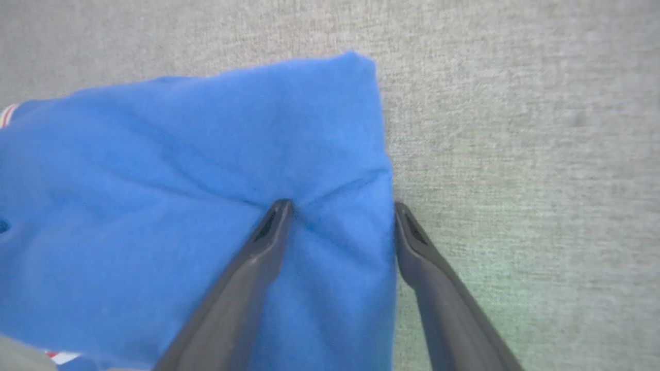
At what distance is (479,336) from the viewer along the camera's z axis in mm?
56

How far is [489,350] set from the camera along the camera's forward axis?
0.05 m
